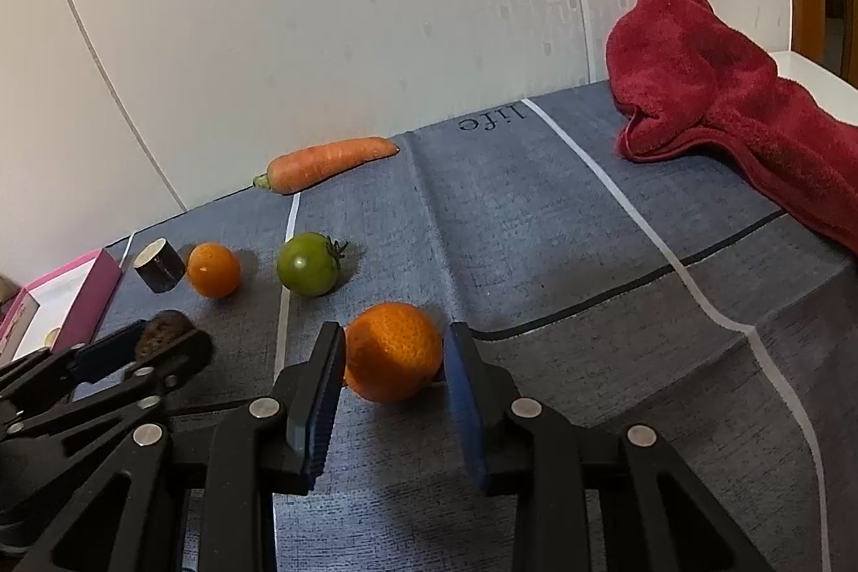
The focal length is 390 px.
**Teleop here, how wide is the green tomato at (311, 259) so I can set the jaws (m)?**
That'd be about 0.033 m.

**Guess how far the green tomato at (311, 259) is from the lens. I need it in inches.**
It's roughly 7.5 in from the lens.

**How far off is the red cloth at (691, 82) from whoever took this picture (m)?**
Maybe 0.195 m.

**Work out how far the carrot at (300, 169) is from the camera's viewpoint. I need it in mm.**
The carrot at (300, 169) sits about 281 mm away.

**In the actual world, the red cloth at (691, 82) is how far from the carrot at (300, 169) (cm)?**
That's roughly 28.7 cm.

